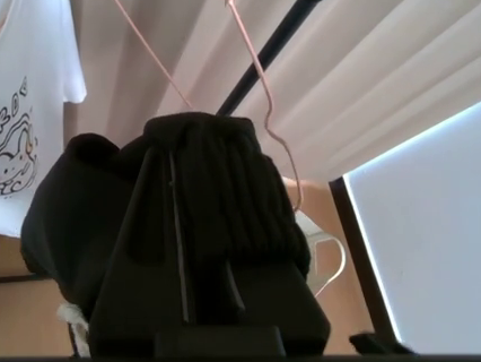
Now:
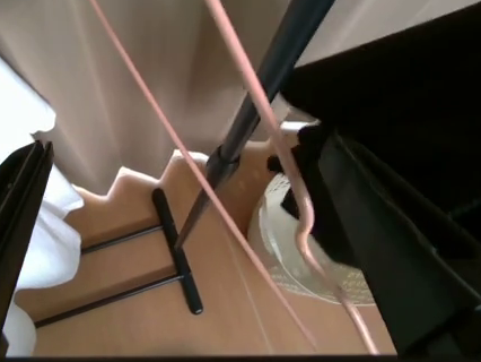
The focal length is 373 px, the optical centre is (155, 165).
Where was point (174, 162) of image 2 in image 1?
hidden
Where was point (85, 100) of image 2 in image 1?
[104, 94]
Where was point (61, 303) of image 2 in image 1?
[13, 268]
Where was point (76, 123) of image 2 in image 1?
[90, 110]
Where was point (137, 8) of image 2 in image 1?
[167, 40]
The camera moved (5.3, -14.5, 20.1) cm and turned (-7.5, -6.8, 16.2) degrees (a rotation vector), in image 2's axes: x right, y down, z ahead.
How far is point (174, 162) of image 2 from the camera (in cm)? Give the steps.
Same point in image 1: hidden, so can't triangulate
Depth by eye ≈ 133.0 cm
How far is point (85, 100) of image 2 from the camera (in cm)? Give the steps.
Same point in image 1: (104, 94)
Lens distortion: small
Without the rotation = (104, 94) rotated by (7.5, 6.8, -16.2) degrees = (122, 55)
Shift in y = 55 - 100 = -45 px
Pixels from centre = 55 - 165 = -110 px
Depth = (focal length × move down - pixels from centre × move ahead) / shift = (373 × (-14.5) - (-110) × 20.1) / (-45) = (-5408.5 - (-2211)) / (-45) = -3197.5 / (-45) = 71.1 cm
